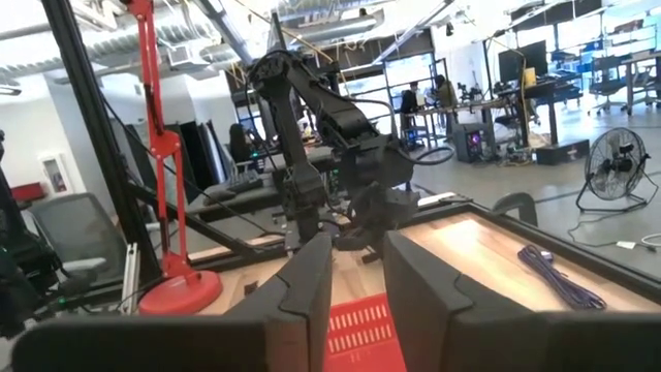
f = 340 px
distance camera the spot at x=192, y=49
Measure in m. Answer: Its depth is about 4.593 metres.
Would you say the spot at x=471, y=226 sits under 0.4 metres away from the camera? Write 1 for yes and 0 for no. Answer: 0
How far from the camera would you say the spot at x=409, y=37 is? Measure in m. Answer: 5.040 metres from the camera.
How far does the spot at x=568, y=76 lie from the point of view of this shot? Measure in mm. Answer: It's roughly 3915 millimetres from the lens.
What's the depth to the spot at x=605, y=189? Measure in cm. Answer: I'd say 256.9 centimetres.
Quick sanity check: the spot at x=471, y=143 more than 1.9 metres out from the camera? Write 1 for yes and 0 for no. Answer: 1
